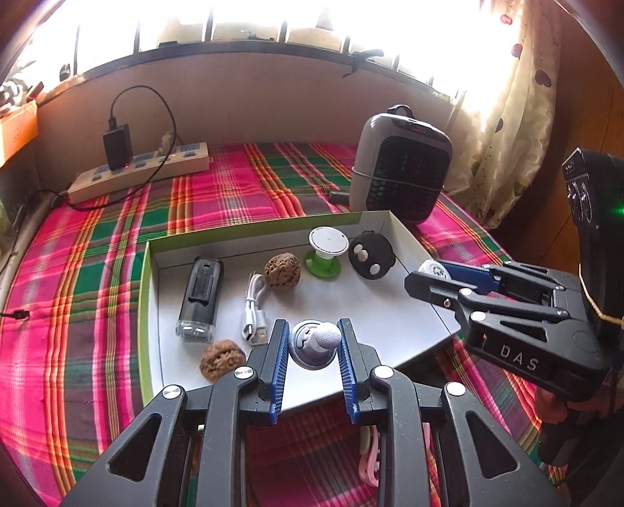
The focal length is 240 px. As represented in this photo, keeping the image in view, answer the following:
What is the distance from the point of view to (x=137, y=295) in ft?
0.535

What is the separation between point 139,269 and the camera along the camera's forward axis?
181mm

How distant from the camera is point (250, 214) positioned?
26.0cm

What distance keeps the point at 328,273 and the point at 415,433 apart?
0.168 metres

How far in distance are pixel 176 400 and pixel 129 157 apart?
390 mm

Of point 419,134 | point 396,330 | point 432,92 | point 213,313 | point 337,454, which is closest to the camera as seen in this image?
point 337,454

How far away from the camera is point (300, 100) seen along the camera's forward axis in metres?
0.399

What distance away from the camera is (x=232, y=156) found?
37.1cm

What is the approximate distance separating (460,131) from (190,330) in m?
0.805

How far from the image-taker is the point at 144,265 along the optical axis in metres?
0.144

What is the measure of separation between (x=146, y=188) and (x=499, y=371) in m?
0.488

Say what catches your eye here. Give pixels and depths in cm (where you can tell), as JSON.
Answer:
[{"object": "black disc", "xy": [371, 254], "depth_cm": 21.0}, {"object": "USB cable", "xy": [254, 308]}]

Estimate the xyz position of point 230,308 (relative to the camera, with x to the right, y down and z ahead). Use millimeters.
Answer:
(-62, 33, 174)

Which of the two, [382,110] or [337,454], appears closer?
[337,454]

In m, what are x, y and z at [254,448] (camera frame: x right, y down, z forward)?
(-0.034, 0.110, 0.110)

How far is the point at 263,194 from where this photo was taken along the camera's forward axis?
0.295 m

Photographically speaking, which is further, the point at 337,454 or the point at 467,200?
the point at 467,200

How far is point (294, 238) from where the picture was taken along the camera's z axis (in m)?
0.221
